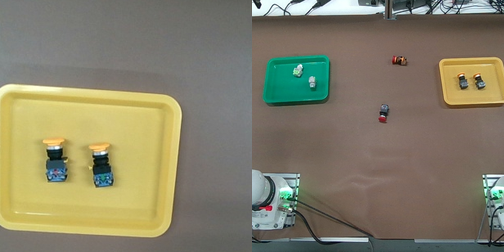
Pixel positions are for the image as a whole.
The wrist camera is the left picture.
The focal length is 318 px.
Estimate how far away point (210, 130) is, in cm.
59.5
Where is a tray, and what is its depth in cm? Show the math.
Position in the image: (17, 181)
Edges: (79, 233), (88, 89)
Apparent size = √((88 − 79)² + (233 − 89)²) = 144 px
Actual size ≈ 26.5 cm
Depth = focal length × actual size / apparent size = 318 × 26.5 / 144 = 58.5 cm
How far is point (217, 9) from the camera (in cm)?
55.8
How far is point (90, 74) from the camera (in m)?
0.572
